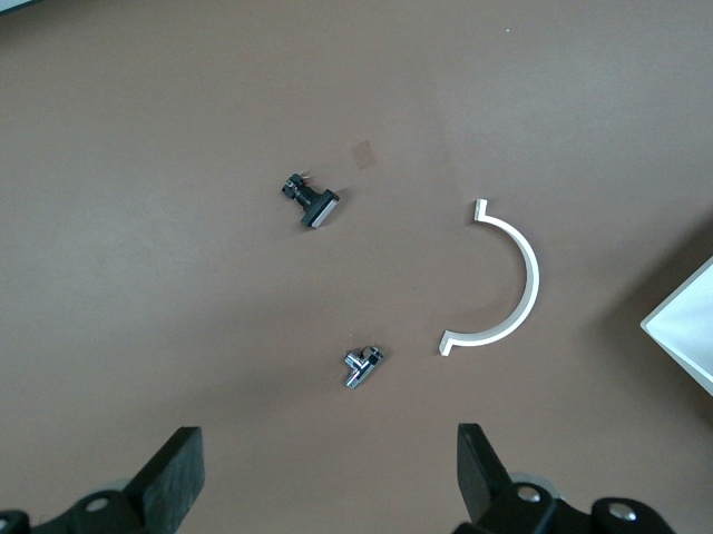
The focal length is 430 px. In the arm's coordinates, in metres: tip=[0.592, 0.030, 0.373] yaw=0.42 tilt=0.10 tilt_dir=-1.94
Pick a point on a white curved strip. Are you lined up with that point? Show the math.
White curved strip: at (488, 336)
Going straight down, the gripper lands at: (372, 274)
Gap right in the image: about 0.142 m
Gap up in the image: about -0.078 m
Image right, in the arm's axes = (cos(yaw), sin(yaw)) = (cos(0.42), sin(0.42)) = (0.913, 0.408)
Image up, in the arm's axes = (-sin(yaw), cos(yaw)) = (-0.408, 0.913)
Move = gap right * image right + gap up * image up = 0.142 * (0.913, 0.408) + (-0.078) * (-0.408, 0.913) = (0.161, -0.013) m
Target = tip + move = (0.592, 0.030) + (0.161, -0.013) = (0.753, 0.017) m
Length of the move = sqrt(0.161^2 + (-0.013)^2) = 0.162 m
Lined up (within 0.02 m)? 0.162 >= 0.02, so no
